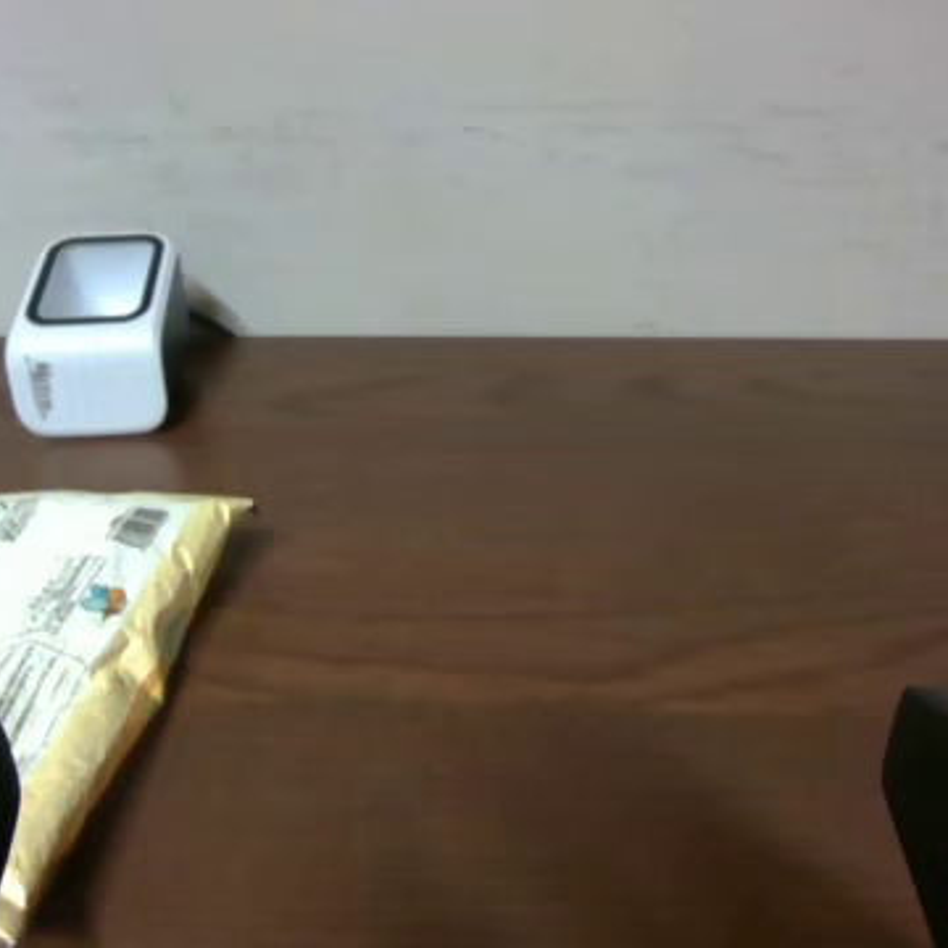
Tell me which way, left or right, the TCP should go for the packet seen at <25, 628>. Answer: left
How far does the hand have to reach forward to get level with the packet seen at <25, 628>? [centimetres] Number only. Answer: 17.7
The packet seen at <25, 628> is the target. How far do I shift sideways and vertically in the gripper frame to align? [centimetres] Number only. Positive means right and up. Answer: [-14.6, -10.4]
